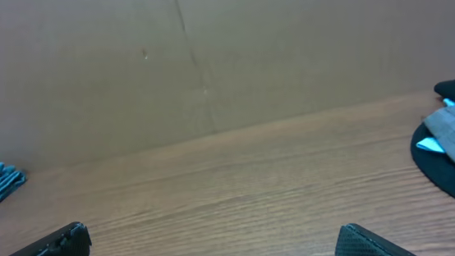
- Which way to the grey cloth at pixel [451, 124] from the tool tip, left or right?
- Right!
- What's the remaining forward stroke to the grey cloth?
- The grey cloth: 26.4 cm.
